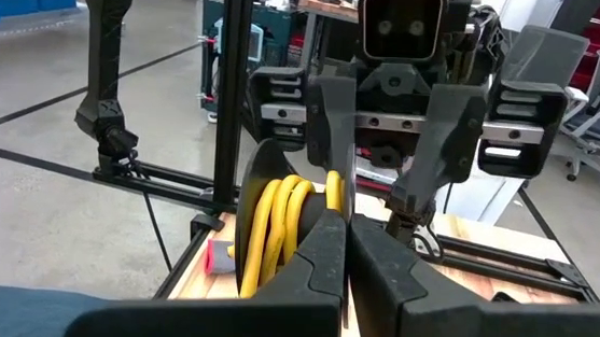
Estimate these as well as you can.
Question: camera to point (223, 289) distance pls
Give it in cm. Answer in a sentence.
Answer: Point (223, 289) is at a depth of 55cm.

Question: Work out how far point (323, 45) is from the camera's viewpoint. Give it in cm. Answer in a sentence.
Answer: Looking through the camera, point (323, 45) is about 305cm away.

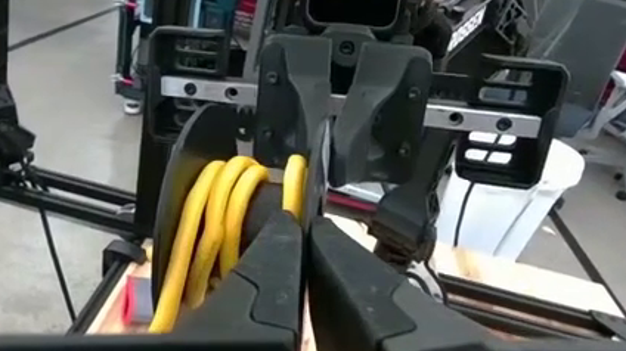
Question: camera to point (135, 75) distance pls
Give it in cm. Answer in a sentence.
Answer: Point (135, 75) is at a depth of 251cm.

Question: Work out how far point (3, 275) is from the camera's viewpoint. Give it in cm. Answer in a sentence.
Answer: Looking through the camera, point (3, 275) is about 146cm away.

